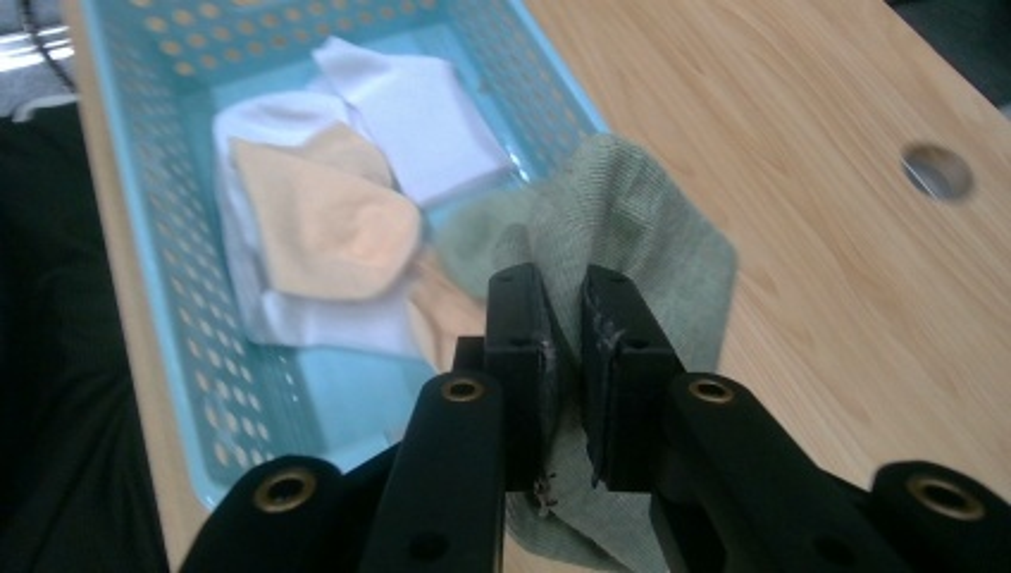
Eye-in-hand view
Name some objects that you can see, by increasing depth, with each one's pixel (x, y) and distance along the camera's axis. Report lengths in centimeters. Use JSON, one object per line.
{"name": "white cloth", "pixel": [268, 316], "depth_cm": 26.8}
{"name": "beige cloth", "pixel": [439, 311], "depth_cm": 28.0}
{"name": "beige cloth", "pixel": [330, 220], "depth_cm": 28.8}
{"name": "blue plastic basket", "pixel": [163, 68], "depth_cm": 31.5}
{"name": "white cloth", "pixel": [437, 144], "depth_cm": 32.8}

